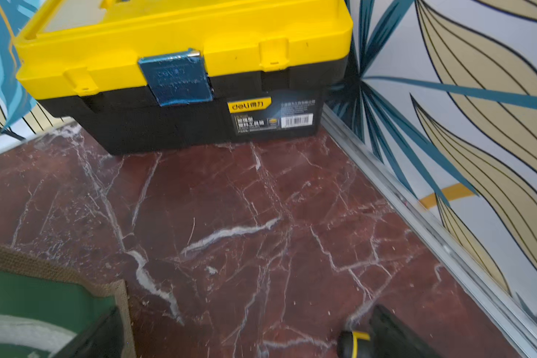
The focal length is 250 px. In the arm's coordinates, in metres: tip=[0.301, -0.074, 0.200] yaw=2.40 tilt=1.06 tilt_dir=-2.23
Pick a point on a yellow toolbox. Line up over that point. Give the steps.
Yellow toolbox: pixel (177, 53)
Going straight down, the gripper lands at: (270, 341)
Error right in the picture ≈ -0.072 m
Error up in the picture ≈ 0.223 m
Picture right, in the arm's axes = (cos(yaw), sin(yaw)) = (cos(2.40), sin(2.40)) = (-0.737, 0.675)
Picture up, in the arm's axes = (-sin(yaw), cos(yaw)) = (-0.675, -0.737)
Move = error right × picture right + error up × picture up = -0.072 × (-0.737, 0.675) + 0.223 × (-0.675, -0.737) = (-0.097, -0.213) m
Target = tip + move = (0.301, -0.074) + (-0.097, -0.213) = (0.204, -0.287) m
Distance to move = √((-0.097)² + (-0.213)²) = 0.234 m
Lined up already (within 0.02 m)? 0.234 ≥ 0.02, so no
